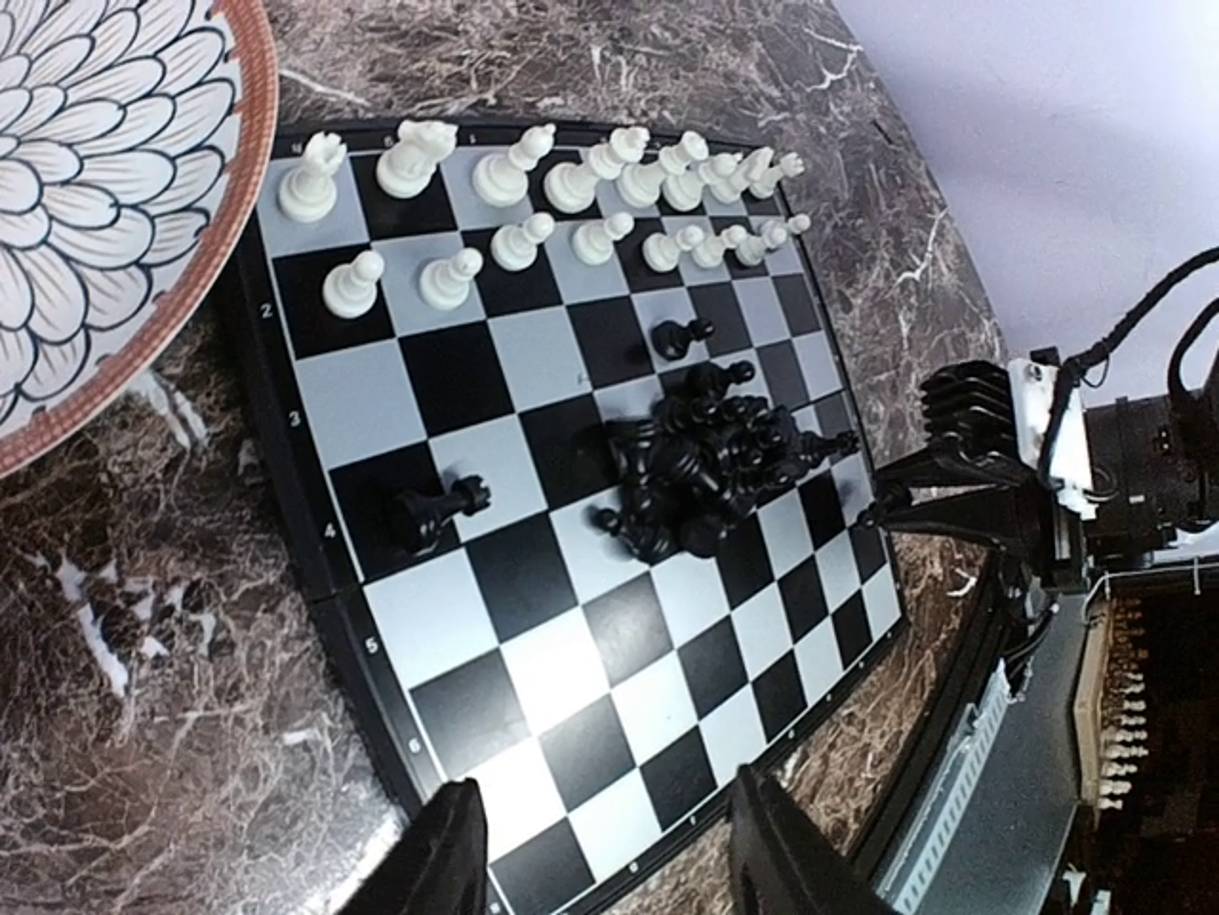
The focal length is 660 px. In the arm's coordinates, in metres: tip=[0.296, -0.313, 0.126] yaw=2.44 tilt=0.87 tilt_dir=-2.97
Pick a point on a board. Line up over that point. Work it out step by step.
Board: pixel (602, 687)
Where the gripper would land: (400, 715)
Offset right in the picture ≈ 0.070 m
Offset up in the picture ≈ 0.004 m
Picture right, in the arm's axes = (cos(yaw), sin(yaw)) = (cos(2.44), sin(2.44)) = (-0.764, 0.645)
Picture up, in the arm's axes = (-sin(yaw), cos(yaw)) = (-0.645, -0.764)
Move = offset right × picture right + offset up × picture up = 0.070 × (-0.764, 0.645) + 0.004 × (-0.645, -0.764) = (-0.056, 0.042) m
Target = tip + move = (0.296, -0.313) + (-0.056, 0.042) = (0.240, -0.271) m
Distance to move = √((-0.056)² + 0.042²) = 0.070 m
Lined up before moving (within 0.02 m)? 0.070 ≥ 0.02, so no
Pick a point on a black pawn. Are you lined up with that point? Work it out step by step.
Black pawn: pixel (671, 338)
Where the gripper would land: (400, 715)
Offset right in the picture ≈ 0.095 m
Offset up in the picture ≈ 0.128 m
Picture right, in the arm's axes = (cos(yaw), sin(yaw)) = (cos(2.44), sin(2.44)) = (-0.764, 0.645)
Picture up, in the arm's axes = (-sin(yaw), cos(yaw)) = (-0.645, -0.764)
Move = offset right × picture right + offset up × picture up = 0.095 × (-0.764, 0.645) + 0.128 × (-0.645, -0.764) = (-0.155, -0.037) m
Target = tip + move = (0.296, -0.313) + (-0.155, -0.037) = (0.141, -0.350) m
Distance to move = √((-0.155)² + (-0.037)²) = 0.159 m
Lined up (within 0.02 m)? 0.159 ≥ 0.02, so no
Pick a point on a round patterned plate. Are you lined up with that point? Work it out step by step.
Round patterned plate: pixel (138, 103)
Where the gripper would land: (400, 715)
Offset right in the picture ≈ -0.101 m
Offset up in the picture ≈ 0.174 m
Picture right, in the arm's axes = (cos(yaw), sin(yaw)) = (cos(2.44), sin(2.44)) = (-0.764, 0.645)
Picture up, in the arm's axes = (-sin(yaw), cos(yaw)) = (-0.645, -0.764)
Move = offset right × picture right + offset up × picture up = -0.101 × (-0.764, 0.645) + 0.174 × (-0.645, -0.764) = (-0.035, -0.198) m
Target = tip + move = (0.296, -0.313) + (-0.035, -0.198) = (0.261, -0.511) m
Distance to move = √((-0.035)² + (-0.198)²) = 0.201 m
Lined up (within 0.02 m)? 0.201 ≥ 0.02, so no
